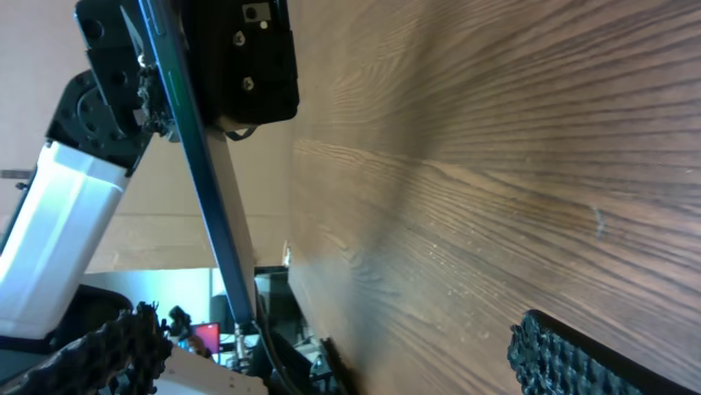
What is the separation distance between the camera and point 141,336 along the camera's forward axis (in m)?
0.081

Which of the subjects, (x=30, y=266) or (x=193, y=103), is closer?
(x=193, y=103)

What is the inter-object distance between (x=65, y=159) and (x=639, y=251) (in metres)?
0.365

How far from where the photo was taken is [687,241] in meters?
0.167

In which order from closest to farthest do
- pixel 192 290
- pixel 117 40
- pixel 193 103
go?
pixel 193 103, pixel 117 40, pixel 192 290

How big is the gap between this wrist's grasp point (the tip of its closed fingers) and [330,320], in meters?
0.614

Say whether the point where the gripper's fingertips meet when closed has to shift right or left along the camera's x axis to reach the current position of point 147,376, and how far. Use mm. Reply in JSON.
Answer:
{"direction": "left", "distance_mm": 48}

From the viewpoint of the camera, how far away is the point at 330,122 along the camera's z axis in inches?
26.79

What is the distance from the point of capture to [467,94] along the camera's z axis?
0.313m

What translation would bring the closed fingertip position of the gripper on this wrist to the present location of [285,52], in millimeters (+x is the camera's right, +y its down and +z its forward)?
(-32, -110, 91)

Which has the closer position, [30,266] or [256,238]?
[30,266]

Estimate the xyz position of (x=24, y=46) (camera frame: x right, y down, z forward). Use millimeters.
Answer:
(-721, -333, 788)

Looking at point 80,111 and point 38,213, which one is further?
point 38,213

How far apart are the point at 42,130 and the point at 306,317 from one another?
75.6 centimetres

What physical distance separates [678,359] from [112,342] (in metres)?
0.235

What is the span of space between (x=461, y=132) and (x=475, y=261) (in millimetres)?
115

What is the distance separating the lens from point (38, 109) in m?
0.811

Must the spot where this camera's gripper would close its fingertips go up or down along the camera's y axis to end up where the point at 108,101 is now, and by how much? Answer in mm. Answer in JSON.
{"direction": "up", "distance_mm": 83}

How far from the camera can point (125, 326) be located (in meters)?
0.078

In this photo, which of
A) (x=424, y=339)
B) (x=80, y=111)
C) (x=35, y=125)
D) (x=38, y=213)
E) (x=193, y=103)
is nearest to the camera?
(x=193, y=103)

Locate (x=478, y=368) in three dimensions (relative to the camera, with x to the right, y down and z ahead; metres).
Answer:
(0.110, 0.145, 0.297)

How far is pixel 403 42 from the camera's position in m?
0.418

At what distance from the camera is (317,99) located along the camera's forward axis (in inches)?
30.09

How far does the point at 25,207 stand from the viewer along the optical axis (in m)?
0.265

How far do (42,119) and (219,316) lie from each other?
2958mm

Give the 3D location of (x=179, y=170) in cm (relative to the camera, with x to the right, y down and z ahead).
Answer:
(-44.6, -6.7, 93.8)

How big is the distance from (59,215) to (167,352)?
24.6 centimetres
